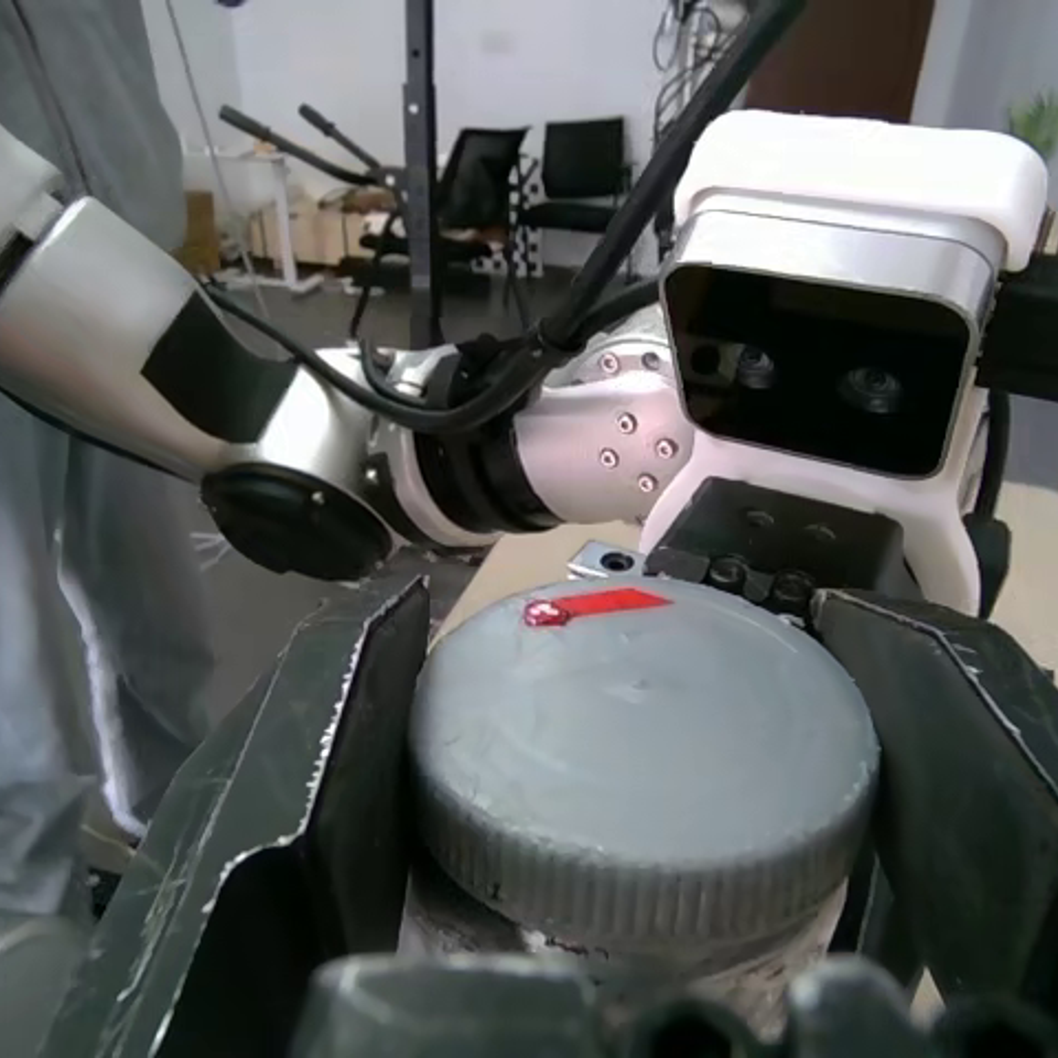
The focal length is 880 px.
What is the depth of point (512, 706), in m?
0.08
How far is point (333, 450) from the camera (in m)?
0.28
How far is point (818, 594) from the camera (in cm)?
11.5
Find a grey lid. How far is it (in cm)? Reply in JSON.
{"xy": [638, 750], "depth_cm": 7.7}
